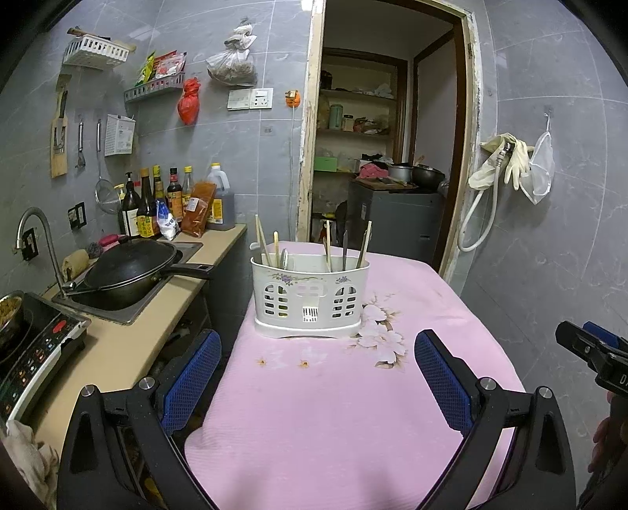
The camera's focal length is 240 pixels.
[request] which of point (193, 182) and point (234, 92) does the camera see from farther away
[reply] point (193, 182)
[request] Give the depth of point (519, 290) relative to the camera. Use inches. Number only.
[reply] 26.6
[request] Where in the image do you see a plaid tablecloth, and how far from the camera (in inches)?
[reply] no plaid tablecloth in view
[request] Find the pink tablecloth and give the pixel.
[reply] (334, 412)
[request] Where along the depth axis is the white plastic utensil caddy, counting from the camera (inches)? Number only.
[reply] 14.4
